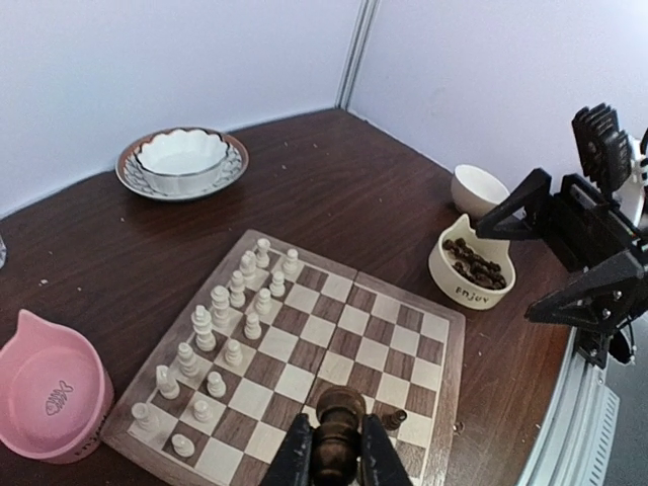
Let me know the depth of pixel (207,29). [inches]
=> Its depth is about 18.6in.
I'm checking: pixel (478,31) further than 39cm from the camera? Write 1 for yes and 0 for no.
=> 1
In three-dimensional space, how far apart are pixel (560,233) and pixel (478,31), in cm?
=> Somewhere around 56.8cm.
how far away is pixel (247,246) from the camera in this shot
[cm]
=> Close to 38.8cm.
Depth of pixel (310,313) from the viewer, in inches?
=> About 13.5in.
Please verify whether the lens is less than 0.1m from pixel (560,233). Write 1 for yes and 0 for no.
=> 0
